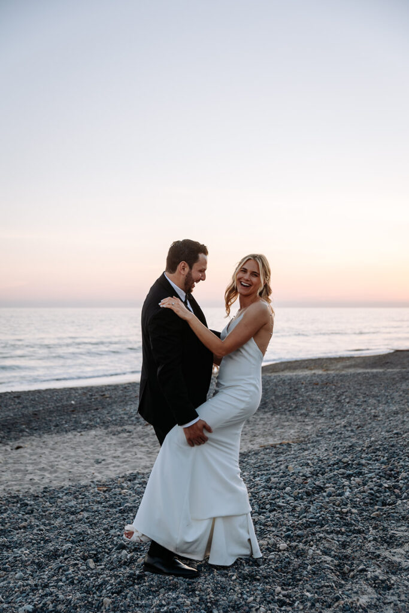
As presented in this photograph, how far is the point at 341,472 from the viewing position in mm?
6035

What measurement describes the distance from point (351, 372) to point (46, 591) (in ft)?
57.9

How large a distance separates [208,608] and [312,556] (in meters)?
1.21

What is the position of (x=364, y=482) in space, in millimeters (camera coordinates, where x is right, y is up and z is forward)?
(2038, -2248, 5617)

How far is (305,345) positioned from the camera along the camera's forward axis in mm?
39531

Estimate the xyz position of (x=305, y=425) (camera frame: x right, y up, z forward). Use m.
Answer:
(2.34, -2.76, 10.20)

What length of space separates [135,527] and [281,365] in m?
21.6

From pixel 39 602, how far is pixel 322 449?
5.24 metres

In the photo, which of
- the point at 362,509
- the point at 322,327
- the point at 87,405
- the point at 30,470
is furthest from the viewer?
the point at 322,327

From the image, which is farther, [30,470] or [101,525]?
[30,470]

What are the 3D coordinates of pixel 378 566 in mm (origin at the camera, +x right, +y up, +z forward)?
(1467, -2190, 3709)

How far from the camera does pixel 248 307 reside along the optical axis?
151 inches

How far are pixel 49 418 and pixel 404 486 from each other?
972 cm

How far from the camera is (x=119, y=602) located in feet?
11.1

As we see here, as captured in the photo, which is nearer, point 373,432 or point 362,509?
point 362,509

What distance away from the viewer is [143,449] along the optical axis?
8977 mm

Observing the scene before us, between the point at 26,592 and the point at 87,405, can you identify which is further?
the point at 87,405

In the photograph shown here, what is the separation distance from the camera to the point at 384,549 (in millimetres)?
4012

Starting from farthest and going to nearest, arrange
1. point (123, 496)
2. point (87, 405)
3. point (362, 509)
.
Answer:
point (87, 405), point (123, 496), point (362, 509)

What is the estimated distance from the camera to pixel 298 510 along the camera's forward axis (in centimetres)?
495

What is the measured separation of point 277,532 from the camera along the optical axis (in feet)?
14.7

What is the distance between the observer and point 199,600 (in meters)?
3.29

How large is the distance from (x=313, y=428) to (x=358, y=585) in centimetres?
654
